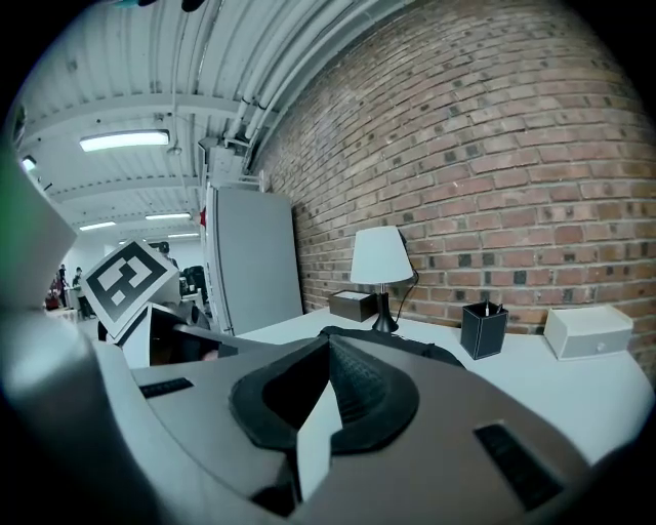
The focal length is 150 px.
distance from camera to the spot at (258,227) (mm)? The spot at (258,227) sits about 914 mm away.
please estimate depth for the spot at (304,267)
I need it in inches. The spot at (304,267) sits about 44.9 in away.
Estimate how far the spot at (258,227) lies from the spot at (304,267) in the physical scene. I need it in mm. Straight line: 434 mm.
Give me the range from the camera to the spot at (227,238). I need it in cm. I'd estimate 78.2 cm.
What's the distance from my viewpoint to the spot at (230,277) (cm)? I'd estimate 78.8 cm.
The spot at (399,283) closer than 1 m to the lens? yes
